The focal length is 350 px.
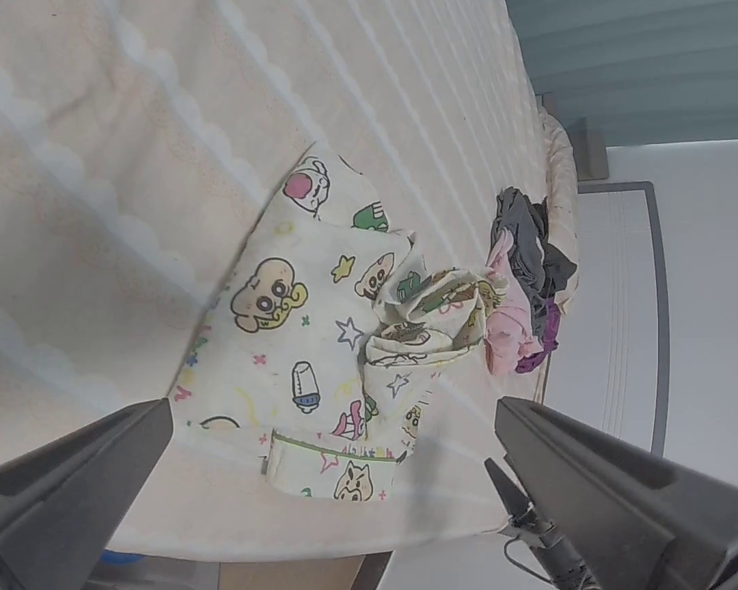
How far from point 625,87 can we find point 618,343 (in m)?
1.159

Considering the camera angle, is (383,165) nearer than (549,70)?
Yes

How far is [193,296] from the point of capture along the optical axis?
0.188 meters

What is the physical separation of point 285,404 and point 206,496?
8.4 centimetres

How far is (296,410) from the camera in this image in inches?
8.48

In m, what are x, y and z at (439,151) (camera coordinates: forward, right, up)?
(0.442, 0.097, 0.187)

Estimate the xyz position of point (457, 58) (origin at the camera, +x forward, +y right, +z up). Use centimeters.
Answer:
(50.3, 15.7, 38.7)

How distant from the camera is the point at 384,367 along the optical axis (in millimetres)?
268

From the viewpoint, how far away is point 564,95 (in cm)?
146.7

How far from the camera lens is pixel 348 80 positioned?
283mm

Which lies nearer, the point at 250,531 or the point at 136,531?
the point at 136,531

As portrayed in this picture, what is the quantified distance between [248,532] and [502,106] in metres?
0.891

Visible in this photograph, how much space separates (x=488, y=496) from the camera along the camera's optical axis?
0.829 metres

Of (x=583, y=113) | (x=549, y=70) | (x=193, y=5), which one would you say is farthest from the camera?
(x=583, y=113)

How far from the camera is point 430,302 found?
0.286 m

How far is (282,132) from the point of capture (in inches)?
8.98

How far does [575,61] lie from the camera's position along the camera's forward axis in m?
1.236

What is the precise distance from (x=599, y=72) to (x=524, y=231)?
4.150 ft

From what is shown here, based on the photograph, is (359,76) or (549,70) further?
(549,70)

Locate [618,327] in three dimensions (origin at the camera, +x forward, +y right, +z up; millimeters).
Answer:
(1174, 910, -145)

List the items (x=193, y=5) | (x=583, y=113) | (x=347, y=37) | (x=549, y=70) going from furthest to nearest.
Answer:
1. (x=583, y=113)
2. (x=549, y=70)
3. (x=347, y=37)
4. (x=193, y=5)

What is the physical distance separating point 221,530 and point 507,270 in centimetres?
57.3

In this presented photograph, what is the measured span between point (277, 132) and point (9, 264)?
182 millimetres
